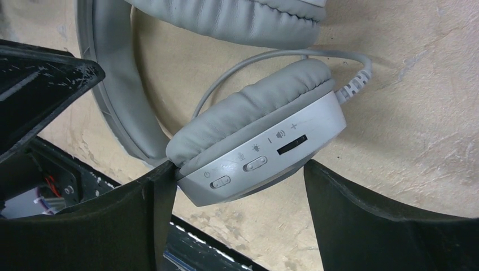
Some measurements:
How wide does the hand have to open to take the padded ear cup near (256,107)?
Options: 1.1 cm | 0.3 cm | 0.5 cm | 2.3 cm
2.3 cm
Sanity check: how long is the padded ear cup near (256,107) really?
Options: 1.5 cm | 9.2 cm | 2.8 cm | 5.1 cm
9.2 cm
